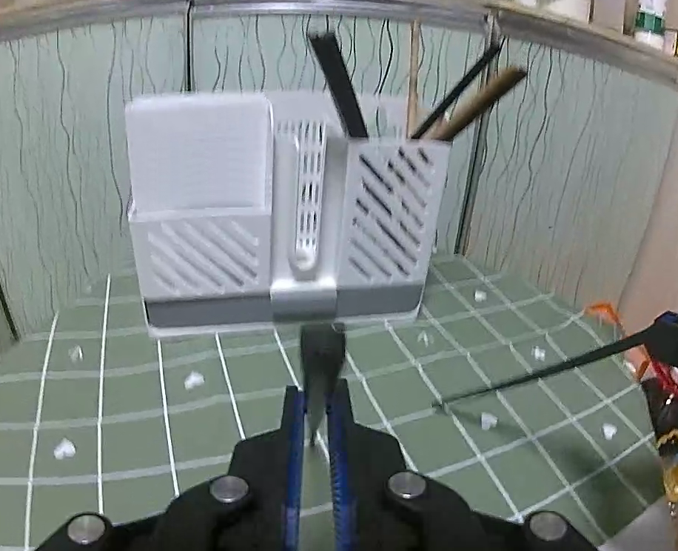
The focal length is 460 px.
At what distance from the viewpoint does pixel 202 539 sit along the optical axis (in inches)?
2.53

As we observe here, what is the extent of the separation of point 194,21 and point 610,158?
2.385 ft

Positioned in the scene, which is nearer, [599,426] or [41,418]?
[41,418]

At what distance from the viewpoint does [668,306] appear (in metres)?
0.740

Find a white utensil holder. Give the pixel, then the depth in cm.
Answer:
[282, 215], 33.1 cm

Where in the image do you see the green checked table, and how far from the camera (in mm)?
(134,430), 270 mm

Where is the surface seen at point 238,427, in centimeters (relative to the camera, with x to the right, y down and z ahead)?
(-6.6, 10.0, 28.4)

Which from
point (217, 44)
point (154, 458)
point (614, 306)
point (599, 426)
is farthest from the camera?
point (614, 306)

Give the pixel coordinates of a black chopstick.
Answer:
[571,364]

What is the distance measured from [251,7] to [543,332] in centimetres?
56.3

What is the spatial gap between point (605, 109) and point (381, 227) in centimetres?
58.3

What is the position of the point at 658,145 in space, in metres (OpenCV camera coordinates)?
(0.618, -0.253, 0.693)

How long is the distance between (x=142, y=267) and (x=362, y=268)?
0.563ft

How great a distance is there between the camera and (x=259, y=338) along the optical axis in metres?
0.365

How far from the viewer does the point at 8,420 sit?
0.818 feet

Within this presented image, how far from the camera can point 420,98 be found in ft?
2.133

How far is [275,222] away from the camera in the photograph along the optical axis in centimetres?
33.2

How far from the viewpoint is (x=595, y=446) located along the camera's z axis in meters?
0.289

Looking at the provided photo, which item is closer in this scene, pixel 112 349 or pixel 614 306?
pixel 112 349

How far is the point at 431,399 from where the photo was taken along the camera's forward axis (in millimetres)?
324
